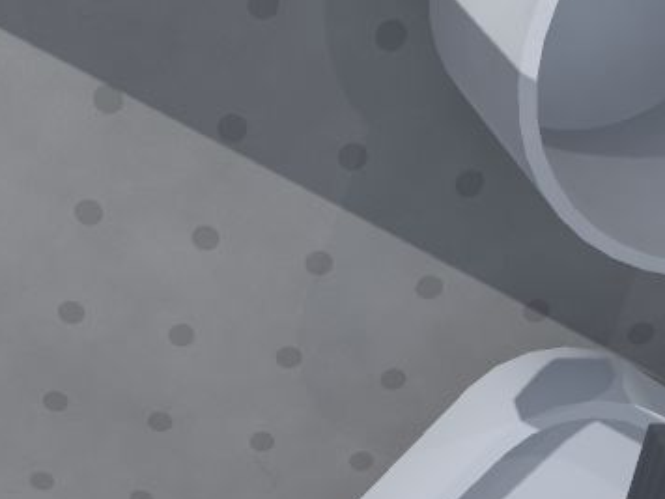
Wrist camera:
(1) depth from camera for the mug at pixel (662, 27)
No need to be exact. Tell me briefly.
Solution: About 222 millimeters from the camera.
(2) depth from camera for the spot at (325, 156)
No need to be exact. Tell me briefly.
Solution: About 233 millimeters from the camera.
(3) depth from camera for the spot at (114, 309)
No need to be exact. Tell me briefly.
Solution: About 249 millimeters from the camera.
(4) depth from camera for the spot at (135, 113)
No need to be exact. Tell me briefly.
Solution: About 223 millimeters from the camera.
